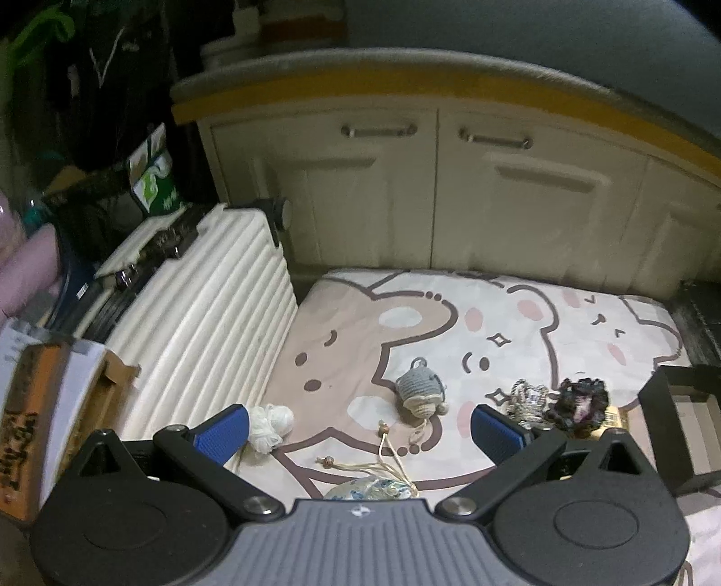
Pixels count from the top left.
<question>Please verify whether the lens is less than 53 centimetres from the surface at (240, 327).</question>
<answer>Yes.</answer>
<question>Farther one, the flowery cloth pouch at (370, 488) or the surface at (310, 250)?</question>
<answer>surface at (310, 250)</answer>
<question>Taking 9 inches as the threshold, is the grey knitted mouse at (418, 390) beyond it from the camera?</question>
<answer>Yes.</answer>
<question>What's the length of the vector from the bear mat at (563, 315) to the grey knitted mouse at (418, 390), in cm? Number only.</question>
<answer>31.5</answer>
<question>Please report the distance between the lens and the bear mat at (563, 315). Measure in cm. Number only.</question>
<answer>49.5</answer>
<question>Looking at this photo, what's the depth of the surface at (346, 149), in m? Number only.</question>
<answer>0.446</answer>
